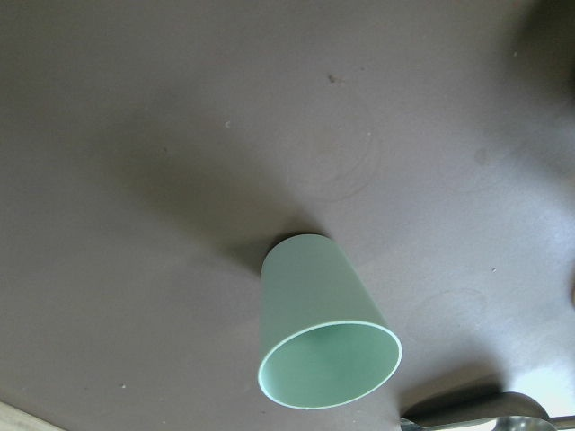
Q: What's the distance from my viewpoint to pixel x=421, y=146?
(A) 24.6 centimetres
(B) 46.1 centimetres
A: (A) 24.6 centimetres
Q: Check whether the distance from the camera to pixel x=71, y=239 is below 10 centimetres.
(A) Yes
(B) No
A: (B) No
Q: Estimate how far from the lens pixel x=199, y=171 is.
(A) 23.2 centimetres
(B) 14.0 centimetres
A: (A) 23.2 centimetres
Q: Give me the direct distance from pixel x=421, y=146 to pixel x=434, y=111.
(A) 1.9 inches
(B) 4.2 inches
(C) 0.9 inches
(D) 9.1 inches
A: (C) 0.9 inches
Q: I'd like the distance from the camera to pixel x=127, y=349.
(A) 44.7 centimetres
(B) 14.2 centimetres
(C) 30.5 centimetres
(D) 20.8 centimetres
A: (C) 30.5 centimetres
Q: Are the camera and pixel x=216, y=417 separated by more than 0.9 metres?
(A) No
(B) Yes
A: (A) No
